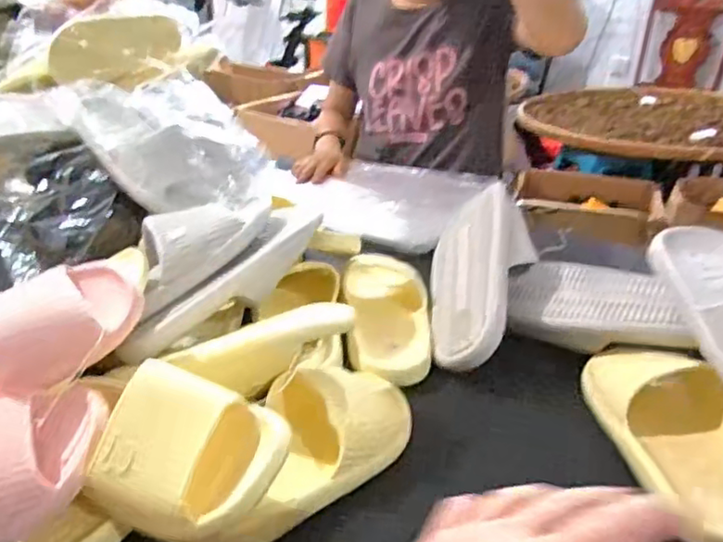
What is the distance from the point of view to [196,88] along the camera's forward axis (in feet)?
3.46

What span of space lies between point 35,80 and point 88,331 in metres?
0.60

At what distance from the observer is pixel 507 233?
0.76m

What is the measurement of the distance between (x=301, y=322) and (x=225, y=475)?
18.1 cm

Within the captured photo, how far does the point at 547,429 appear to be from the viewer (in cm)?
70.7

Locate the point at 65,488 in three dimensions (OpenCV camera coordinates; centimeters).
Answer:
(-21.4, 15.7, 42.1)

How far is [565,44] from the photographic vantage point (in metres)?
1.16

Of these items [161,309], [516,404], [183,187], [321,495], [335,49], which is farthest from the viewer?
[335,49]

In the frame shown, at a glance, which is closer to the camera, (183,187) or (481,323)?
(481,323)

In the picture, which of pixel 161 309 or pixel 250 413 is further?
pixel 161 309

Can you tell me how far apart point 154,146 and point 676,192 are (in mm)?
2405

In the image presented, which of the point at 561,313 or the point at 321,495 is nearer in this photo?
the point at 321,495

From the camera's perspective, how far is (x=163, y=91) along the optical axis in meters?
0.95

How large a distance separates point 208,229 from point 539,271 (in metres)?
0.41

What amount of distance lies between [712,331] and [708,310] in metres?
0.02

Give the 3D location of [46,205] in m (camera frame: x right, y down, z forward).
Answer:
(-0.475, -0.099, 0.869)

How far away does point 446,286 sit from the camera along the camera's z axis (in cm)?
76.9

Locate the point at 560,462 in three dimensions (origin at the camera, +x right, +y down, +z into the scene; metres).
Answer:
(0.200, 0.200, 0.697)

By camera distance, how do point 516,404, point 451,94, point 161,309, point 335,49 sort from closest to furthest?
1. point 161,309
2. point 516,404
3. point 451,94
4. point 335,49

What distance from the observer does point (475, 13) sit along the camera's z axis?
1218mm

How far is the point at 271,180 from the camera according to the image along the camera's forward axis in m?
0.94

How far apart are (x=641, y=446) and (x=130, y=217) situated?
0.66 metres

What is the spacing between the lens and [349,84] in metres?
1.47
